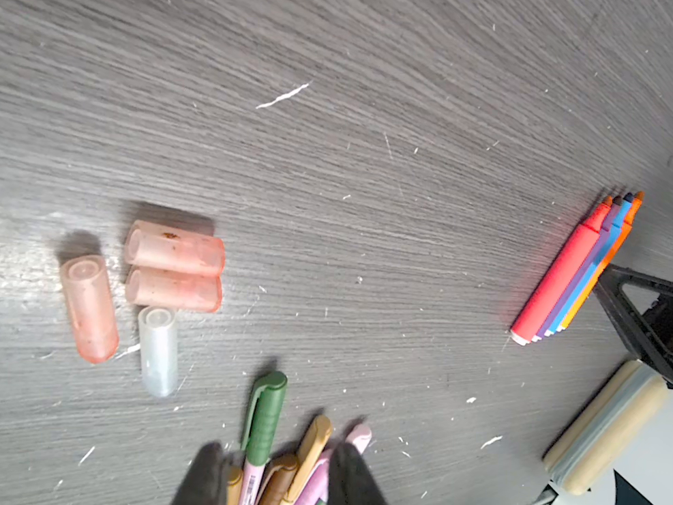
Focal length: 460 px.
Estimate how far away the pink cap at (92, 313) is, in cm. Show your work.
True size: about 3.8 cm
Endpoints: (80, 257), (103, 361)
Apparent size = sqrt((103 - 80)^2 + (361 - 257)^2) = 107 px
Distance from the camera = focal length * true size / apparent size = 460 * 3.8 / 107 = 16.3 cm
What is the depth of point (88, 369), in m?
0.190
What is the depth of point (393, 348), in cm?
29.8
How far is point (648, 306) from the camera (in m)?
0.372
